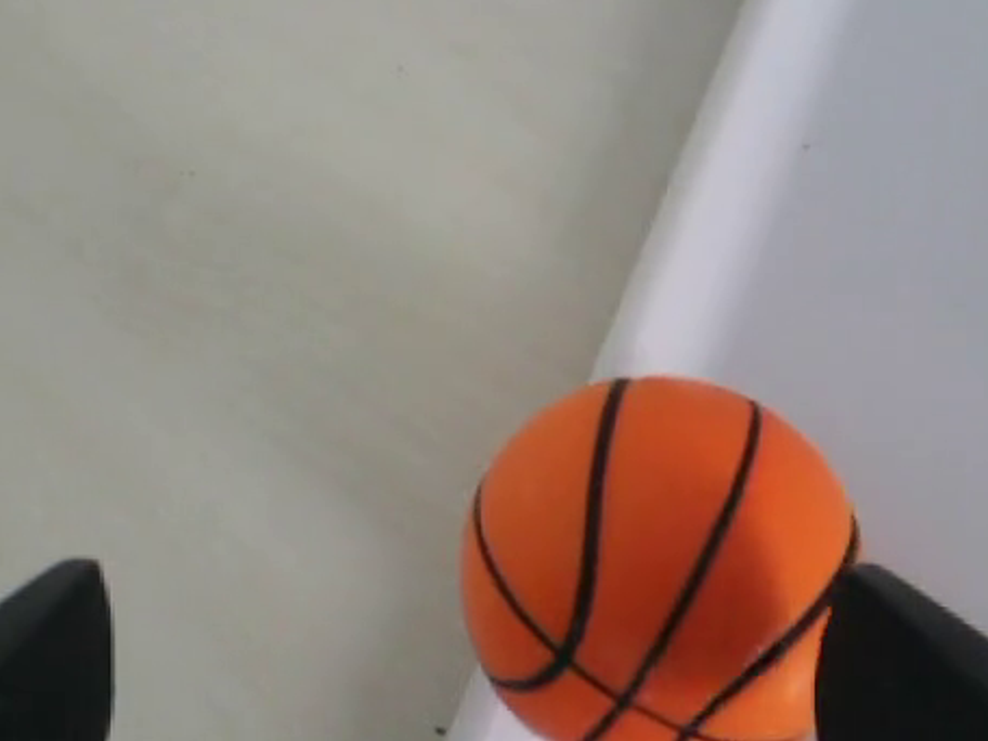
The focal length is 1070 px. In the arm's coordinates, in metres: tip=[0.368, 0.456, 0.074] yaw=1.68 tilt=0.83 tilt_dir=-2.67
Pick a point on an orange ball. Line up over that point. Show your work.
Orange ball: pixel (655, 573)
Where the gripper would land: (524, 661)
Offset right in the picture ≈ 0.019 m
Offset up in the picture ≈ 0.010 m
Picture right, in the arm's axes = (cos(yaw), sin(yaw)) = (cos(1.68), sin(1.68)) = (-0.109, 0.994)
Picture up, in the arm's axes = (-sin(yaw), cos(yaw)) = (-0.994, -0.109)
Move = offset right × picture right + offset up × picture up = 0.019 × (-0.109, 0.994) + 0.010 × (-0.994, -0.109) = (-0.012, 0.018) m
Goal = tip + move = (0.368, 0.456) + (-0.012, 0.018) = (0.356, 0.474) m
Length of the move = √((-0.012)² + 0.018²) = 0.022 m
Lined up already (within 0.02 m)? 0.022 ≥ 0.02, so no
